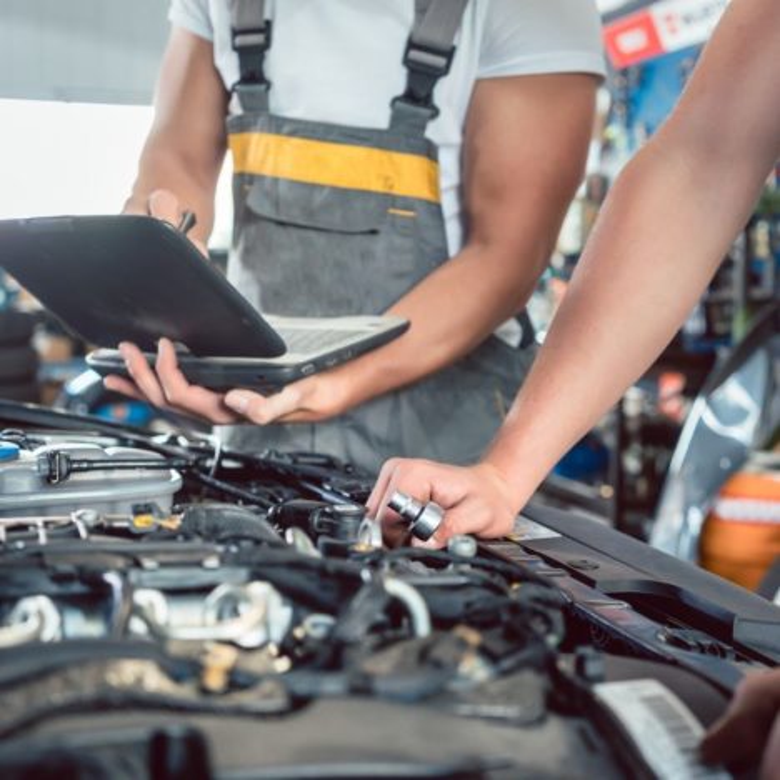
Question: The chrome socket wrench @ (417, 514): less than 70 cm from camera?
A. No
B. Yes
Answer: A.

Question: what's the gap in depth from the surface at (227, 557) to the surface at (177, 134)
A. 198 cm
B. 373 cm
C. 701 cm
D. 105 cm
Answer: D.

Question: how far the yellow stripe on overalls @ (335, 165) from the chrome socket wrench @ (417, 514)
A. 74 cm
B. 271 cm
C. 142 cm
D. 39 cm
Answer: A.

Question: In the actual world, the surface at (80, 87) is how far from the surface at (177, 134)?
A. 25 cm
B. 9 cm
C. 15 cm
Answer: C.

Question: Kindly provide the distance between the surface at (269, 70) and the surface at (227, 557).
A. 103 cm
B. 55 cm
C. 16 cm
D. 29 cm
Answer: A.

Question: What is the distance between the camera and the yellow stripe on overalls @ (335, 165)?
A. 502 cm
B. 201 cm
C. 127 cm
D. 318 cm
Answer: B.

